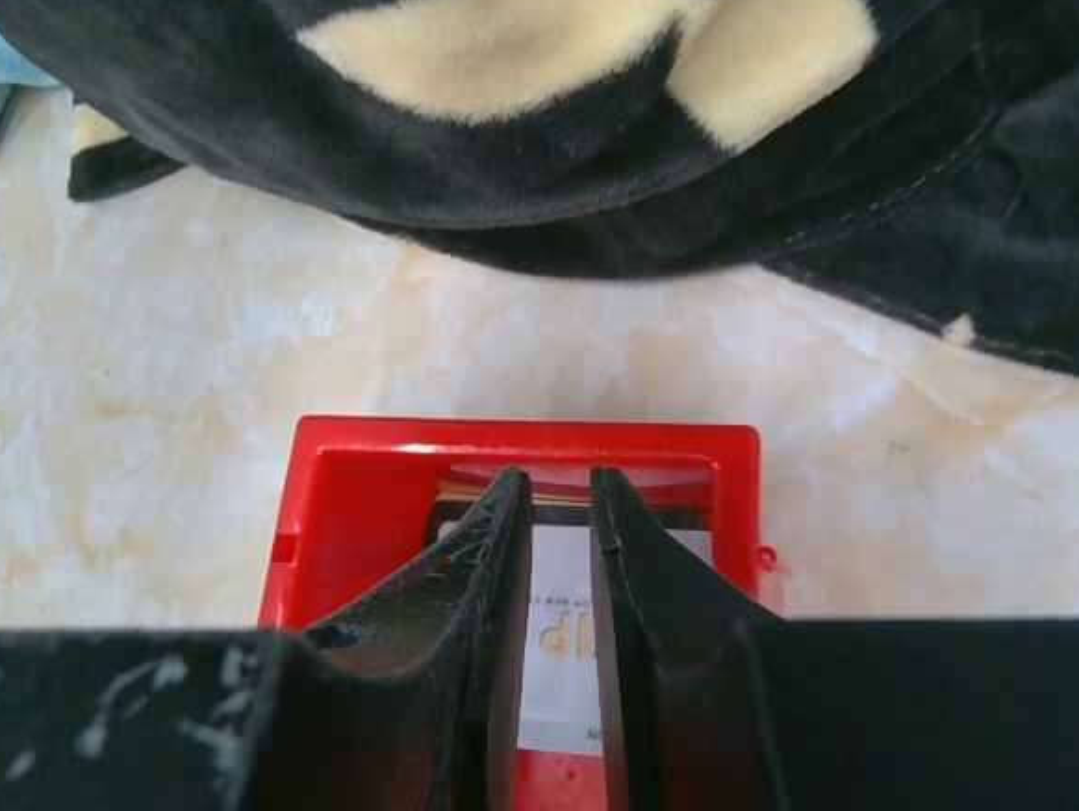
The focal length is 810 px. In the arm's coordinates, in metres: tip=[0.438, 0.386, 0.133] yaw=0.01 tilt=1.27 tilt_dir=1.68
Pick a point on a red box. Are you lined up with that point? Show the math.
Red box: pixel (373, 466)
Going straight down, the gripper lands at: (679, 568)
Error right in the image: about -0.063 m
Error up in the image: about 0.018 m
Image right, in the arm's axes = (cos(yaw), sin(yaw)) = (cos(0.01), sin(0.01)) = (1.000, 0.010)
Image up, in the arm's axes = (-sin(yaw), cos(yaw)) = (-0.010, 1.000)
Move = error right * image right + error up * image up = -0.063 * (1.000, 0.010) + 0.018 * (-0.010, 1.000) = (-0.063, 0.017) m
New position = tip + move = (0.438, 0.386) + (-0.063, 0.017) = (0.375, 0.403) m
Length of the move = sqrt((-0.063)^2 + 0.017^2) = 0.065 m
Lined up (within 0.02 m)? 0.065 >= 0.02, so no
